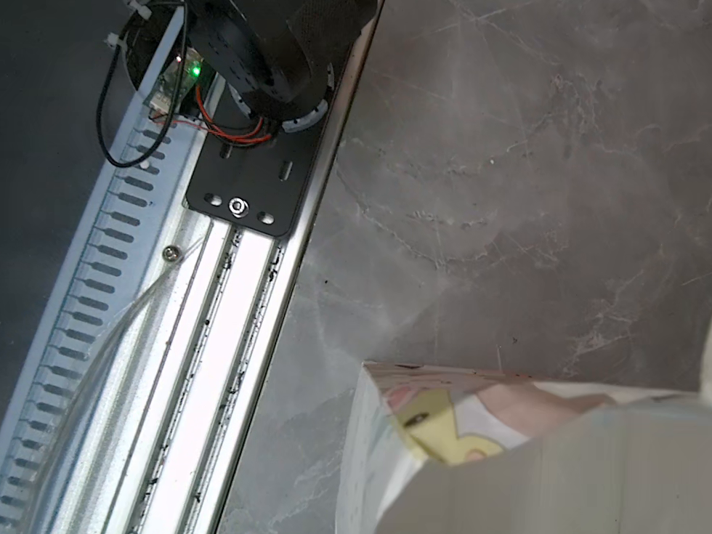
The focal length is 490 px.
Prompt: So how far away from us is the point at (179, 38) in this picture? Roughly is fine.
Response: 38 cm, roughly.

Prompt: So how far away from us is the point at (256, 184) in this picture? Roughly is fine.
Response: 36 cm, roughly.

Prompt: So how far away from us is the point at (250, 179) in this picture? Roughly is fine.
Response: 36 cm, roughly.

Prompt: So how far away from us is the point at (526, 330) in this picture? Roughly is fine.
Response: 35 cm, roughly.

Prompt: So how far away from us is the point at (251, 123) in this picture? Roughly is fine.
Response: 36 cm, roughly.

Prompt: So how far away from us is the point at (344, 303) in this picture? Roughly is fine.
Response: 35 cm, roughly.

